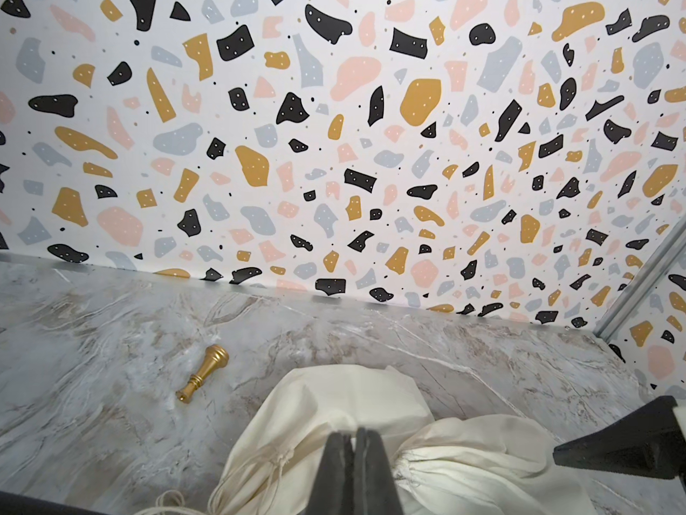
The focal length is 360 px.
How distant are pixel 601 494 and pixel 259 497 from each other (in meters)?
0.457

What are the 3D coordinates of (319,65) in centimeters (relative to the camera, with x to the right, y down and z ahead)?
(-2.9, -22.9, 45.5)

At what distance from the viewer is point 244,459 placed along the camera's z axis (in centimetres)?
33.8

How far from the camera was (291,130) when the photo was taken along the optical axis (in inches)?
19.43

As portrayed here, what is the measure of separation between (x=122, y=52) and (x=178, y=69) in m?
0.058

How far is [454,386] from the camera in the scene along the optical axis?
54.8 cm

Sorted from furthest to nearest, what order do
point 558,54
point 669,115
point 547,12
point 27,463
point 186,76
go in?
1. point 669,115
2. point 558,54
3. point 547,12
4. point 186,76
5. point 27,463

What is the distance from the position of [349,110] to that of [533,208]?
376 mm

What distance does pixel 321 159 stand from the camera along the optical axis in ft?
1.715

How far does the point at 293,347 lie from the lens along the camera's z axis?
516 millimetres

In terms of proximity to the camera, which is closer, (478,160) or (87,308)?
(87,308)

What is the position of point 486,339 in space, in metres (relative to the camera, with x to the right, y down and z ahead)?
(0.267, 0.141, 0.666)

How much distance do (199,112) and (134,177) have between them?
123mm

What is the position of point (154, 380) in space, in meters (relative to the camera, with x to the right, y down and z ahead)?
(-0.211, 0.129, 0.421)

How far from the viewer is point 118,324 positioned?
466 mm

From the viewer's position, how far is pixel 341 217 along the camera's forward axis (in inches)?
22.83

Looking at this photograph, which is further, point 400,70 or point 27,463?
point 400,70

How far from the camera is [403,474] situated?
311mm

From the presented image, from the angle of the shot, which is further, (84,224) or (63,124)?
(84,224)

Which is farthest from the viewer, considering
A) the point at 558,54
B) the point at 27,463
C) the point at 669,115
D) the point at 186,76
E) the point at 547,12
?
the point at 669,115

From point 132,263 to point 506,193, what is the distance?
609 millimetres

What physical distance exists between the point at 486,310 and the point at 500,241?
15.8 centimetres

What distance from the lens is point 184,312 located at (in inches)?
20.05
